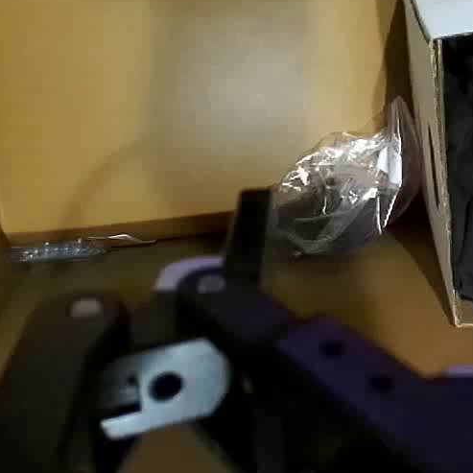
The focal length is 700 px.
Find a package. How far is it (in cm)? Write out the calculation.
Pixel: (348, 187)
Endpoints: (324, 138), (376, 235)
Size in pixels = sqrt((376 - 324)^2 + (235 - 138)^2) = 110 px
Real size ≈ 13.8 cm
Depth = focal length * real size / size in pixels = 700 * 13.8 / 110 = 87.8 cm
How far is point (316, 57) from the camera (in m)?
0.83
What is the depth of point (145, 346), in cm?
11.0
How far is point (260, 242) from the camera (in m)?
0.13
